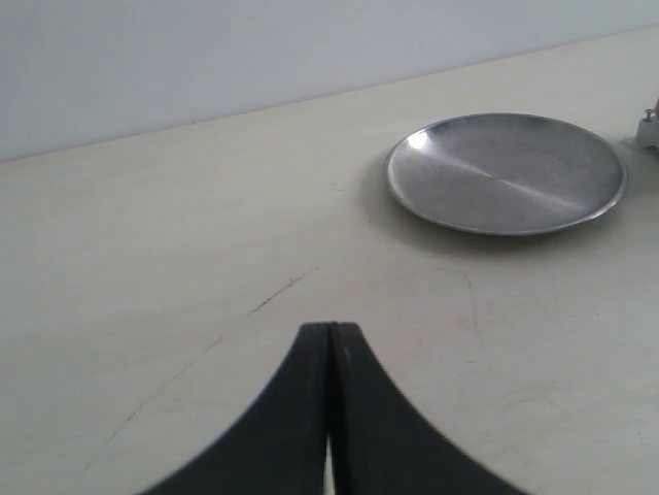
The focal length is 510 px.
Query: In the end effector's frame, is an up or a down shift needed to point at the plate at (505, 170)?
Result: Down
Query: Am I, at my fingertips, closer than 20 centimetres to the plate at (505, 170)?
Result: No
